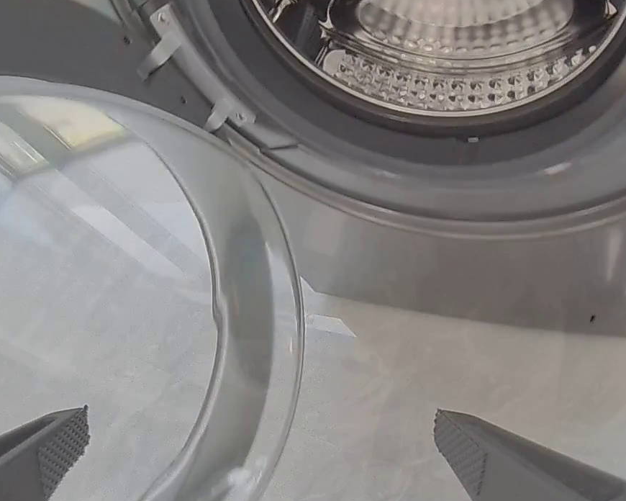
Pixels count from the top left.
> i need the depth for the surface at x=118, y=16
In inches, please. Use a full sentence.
The camera is separated from the surface at x=118, y=16 by 9.7 inches.
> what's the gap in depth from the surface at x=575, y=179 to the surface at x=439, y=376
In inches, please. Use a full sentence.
The distance from the camera to the surface at x=439, y=376 minus the distance to the surface at x=575, y=179 comes out to 10.6 inches.
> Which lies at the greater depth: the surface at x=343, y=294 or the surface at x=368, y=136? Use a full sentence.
For the surface at x=343, y=294 versus the surface at x=368, y=136, the deeper object is the surface at x=343, y=294.
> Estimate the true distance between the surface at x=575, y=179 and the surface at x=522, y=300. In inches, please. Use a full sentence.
Going straight from the surface at x=575, y=179 to the surface at x=522, y=300 covers 8.5 inches.
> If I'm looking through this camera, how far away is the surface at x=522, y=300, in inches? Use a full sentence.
The camera's distance to the surface at x=522, y=300 comes out to 17.1 inches.
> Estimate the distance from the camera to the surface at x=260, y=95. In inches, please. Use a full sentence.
The camera sees the surface at x=260, y=95 at a depth of 11.9 inches.
